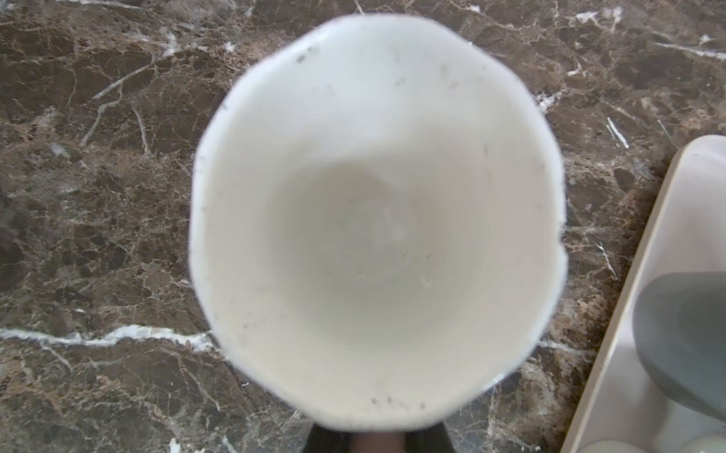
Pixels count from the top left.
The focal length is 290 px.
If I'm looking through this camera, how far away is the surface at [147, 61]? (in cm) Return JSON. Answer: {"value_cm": 21.8}
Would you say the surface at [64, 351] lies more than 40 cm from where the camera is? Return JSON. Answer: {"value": false}
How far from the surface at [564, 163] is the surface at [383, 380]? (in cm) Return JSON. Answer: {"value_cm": 21.4}
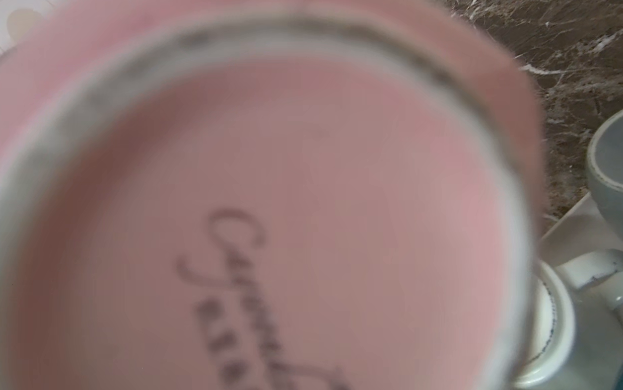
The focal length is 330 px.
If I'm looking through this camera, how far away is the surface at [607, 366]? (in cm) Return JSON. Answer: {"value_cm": 22.8}
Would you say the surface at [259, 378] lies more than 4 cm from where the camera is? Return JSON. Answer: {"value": true}
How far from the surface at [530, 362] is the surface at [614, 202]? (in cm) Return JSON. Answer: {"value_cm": 9.5}
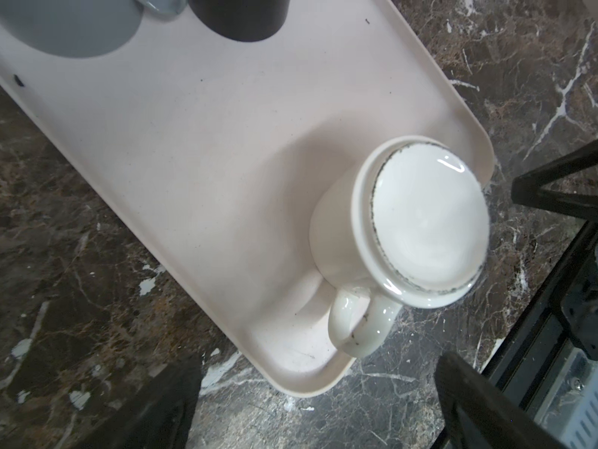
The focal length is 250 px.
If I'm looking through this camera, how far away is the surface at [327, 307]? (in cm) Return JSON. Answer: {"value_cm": 18.2}
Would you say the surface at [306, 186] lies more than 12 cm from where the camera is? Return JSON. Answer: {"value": true}
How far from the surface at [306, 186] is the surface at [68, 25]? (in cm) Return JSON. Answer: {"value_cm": 16.3}
